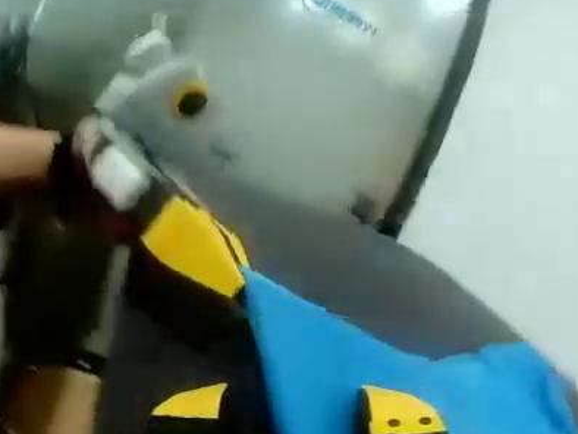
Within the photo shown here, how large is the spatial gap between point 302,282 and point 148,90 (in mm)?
202

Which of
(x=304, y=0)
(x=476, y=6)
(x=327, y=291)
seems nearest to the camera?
(x=327, y=291)

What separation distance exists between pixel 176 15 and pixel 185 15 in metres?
0.022

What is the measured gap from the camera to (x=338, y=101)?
0.807m

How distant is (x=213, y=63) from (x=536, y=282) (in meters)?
0.901

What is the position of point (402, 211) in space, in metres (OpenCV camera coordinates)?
(0.360, -0.021, 0.943)

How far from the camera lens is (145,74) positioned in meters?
0.184

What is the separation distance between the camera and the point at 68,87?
1.937 ft

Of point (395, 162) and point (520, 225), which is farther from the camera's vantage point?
point (395, 162)

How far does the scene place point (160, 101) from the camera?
0.611 ft

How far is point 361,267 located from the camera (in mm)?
414

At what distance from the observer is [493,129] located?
0.710 m

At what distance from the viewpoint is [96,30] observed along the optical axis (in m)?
0.561

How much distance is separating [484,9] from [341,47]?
63.9 centimetres

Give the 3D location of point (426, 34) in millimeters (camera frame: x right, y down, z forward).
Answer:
(423, -593, 795)

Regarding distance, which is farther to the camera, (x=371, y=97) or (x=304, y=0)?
(x=371, y=97)

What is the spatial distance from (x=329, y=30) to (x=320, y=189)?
459 millimetres

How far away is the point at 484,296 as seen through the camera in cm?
61.6

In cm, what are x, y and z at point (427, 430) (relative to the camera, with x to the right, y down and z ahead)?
(3.9, 5.9, 6.6)

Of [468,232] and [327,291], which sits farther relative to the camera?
[468,232]

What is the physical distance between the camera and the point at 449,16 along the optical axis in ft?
2.594

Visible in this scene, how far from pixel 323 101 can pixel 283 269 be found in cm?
63.0

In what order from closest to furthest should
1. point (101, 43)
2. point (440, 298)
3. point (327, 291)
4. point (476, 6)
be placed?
point (327, 291) → point (440, 298) → point (101, 43) → point (476, 6)
